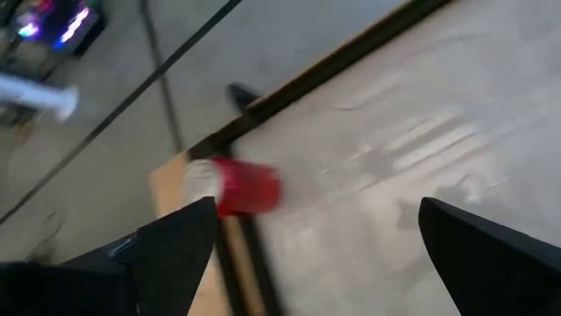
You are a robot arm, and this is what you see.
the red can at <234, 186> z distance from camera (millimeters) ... 296
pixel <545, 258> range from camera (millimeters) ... 61
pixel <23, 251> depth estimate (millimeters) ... 2378
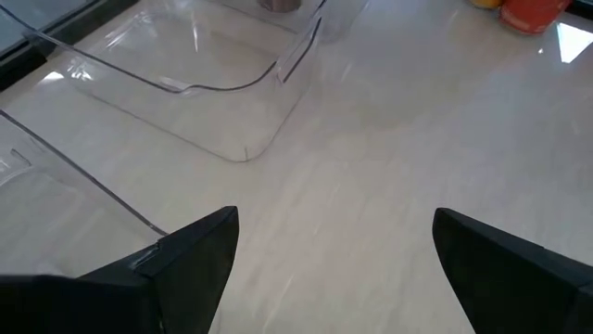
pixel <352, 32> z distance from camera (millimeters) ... 389
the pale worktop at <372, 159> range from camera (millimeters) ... 293
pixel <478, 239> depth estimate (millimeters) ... 80
